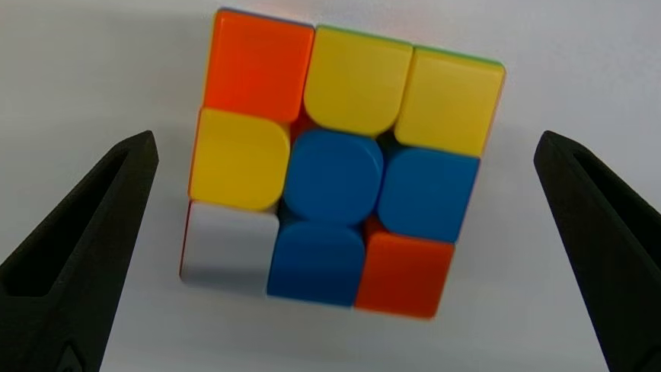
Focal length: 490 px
[request] depth from camera for the spot at [32, 91]
Report lengths in m. Roughly is fine. Just the number.
[reply] 0.16
[request] Which of the spot at [253, 192] or the spot at [46, 187] is the shorter distance from the camera?
[reply] spot at [253, 192]
[request] Range to the spot at [510, 367]? Report lengths in m. Roughly is fine. Just the number.
[reply] 0.21
